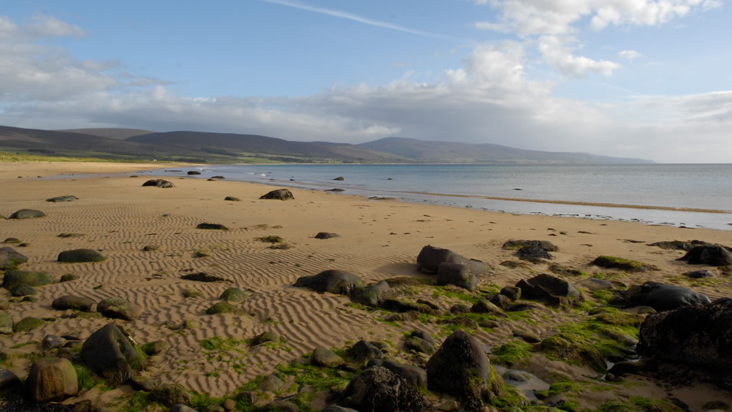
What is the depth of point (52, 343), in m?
5.730
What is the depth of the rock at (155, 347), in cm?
579.3
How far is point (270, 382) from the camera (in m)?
5.086
